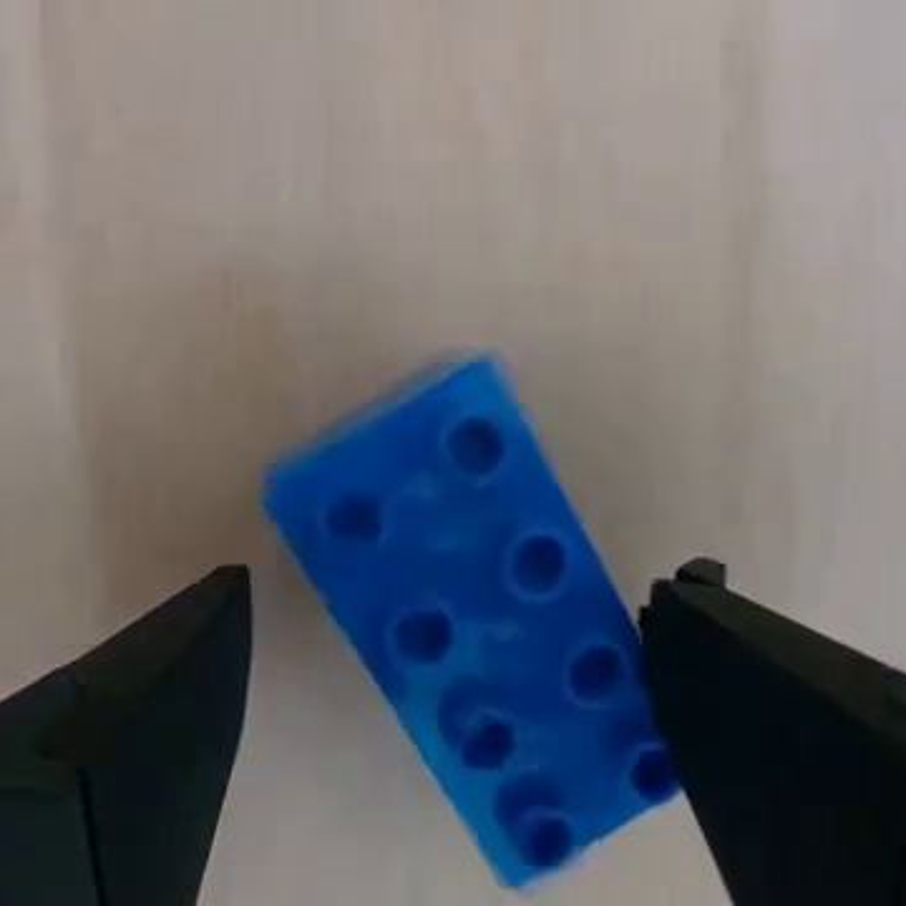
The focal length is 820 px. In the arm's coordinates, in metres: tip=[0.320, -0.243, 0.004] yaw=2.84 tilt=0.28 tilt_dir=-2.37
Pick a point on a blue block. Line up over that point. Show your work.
Blue block: pixel (481, 648)
Spot straight below the gripper: (437, 594)
Error right in the picture: about 0.002 m
Error up in the picture: about -0.003 m
Picture right, in the arm's axes = (cos(yaw), sin(yaw)) = (cos(2.84), sin(2.84)) = (-0.955, 0.297)
Picture up, in the arm's axes = (-sin(yaw), cos(yaw)) = (-0.297, -0.955)
Move = error right * picture right + error up * picture up = 0.002 * (-0.955, 0.297) + (-0.003) * (-0.297, -0.955) = (-0.001, 0.003) m
Target = tip + move = (0.320, -0.243) + (-0.001, 0.003) = (0.319, -0.240) m
Length of the move = sqrt((-0.001)^2 + 0.003^2) = 0.003 m
Already lined up (within 0.02 m)? 0.003 < 0.02, so yes
